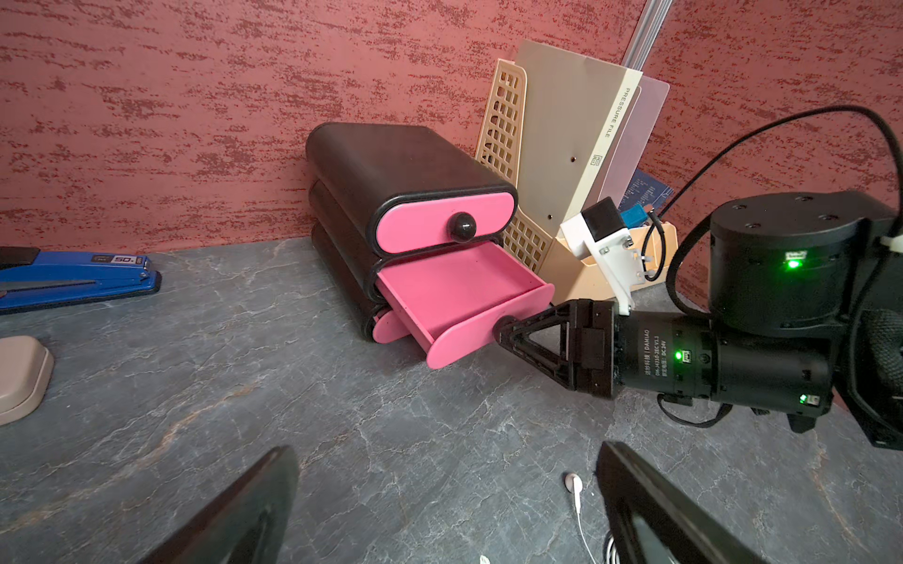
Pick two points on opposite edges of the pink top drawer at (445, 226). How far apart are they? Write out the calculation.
Actual span: about 4.8 cm
Edges: (440, 199), (449, 242)
Span in pixels = sqrt((449 - 440)^2 + (242 - 199)^2) = 44 px
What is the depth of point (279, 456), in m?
0.087
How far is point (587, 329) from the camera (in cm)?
22.9
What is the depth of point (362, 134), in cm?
38.6
